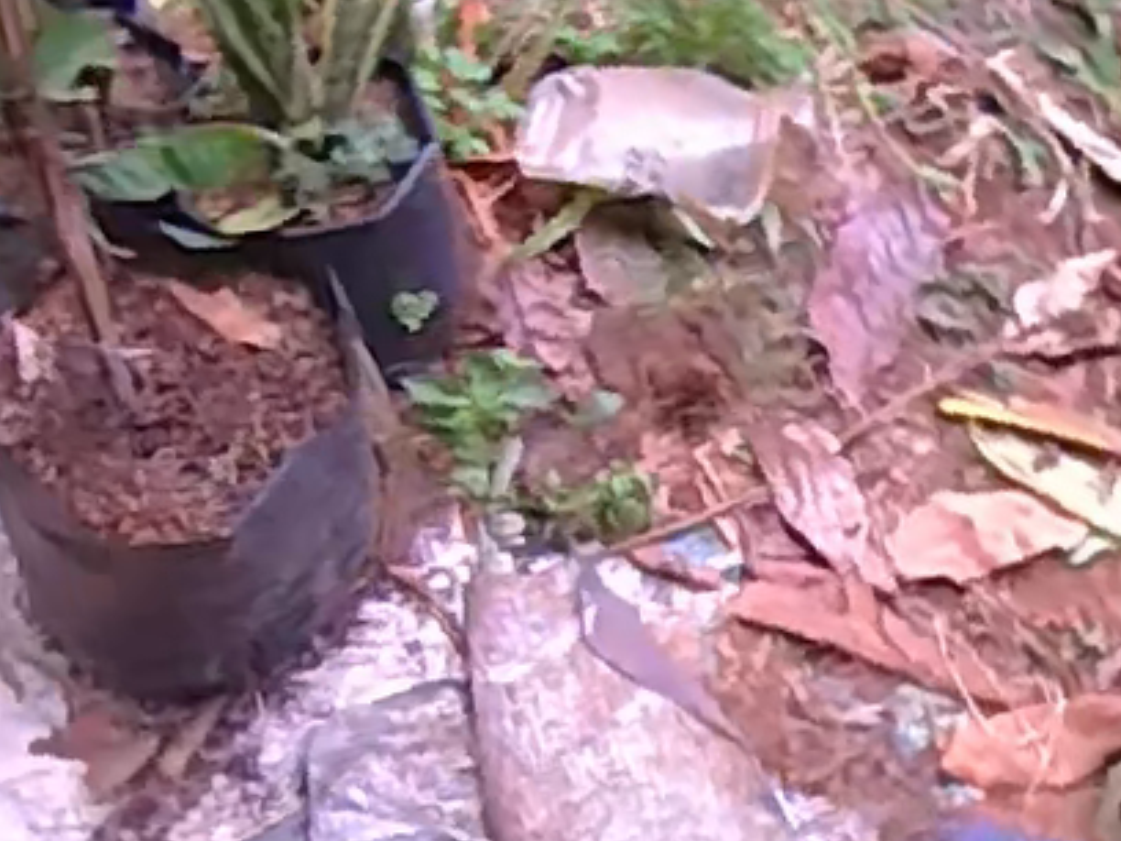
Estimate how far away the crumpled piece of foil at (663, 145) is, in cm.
99.2
